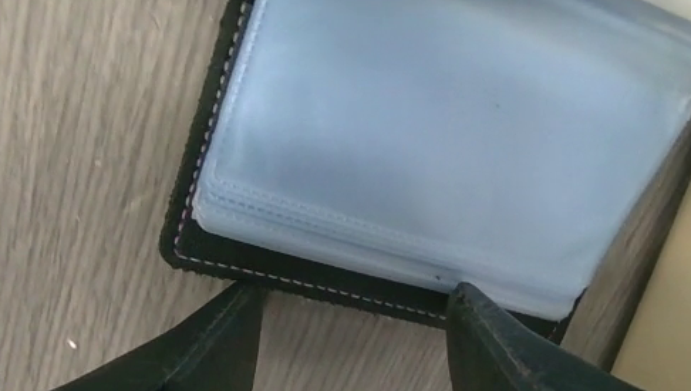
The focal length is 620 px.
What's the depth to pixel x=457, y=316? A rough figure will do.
Its depth is about 5 in.

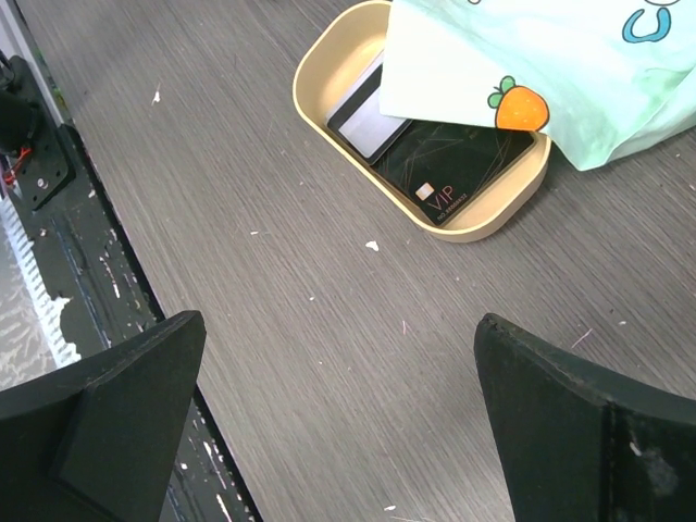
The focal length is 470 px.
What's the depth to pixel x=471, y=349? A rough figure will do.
Its depth is about 12 in.

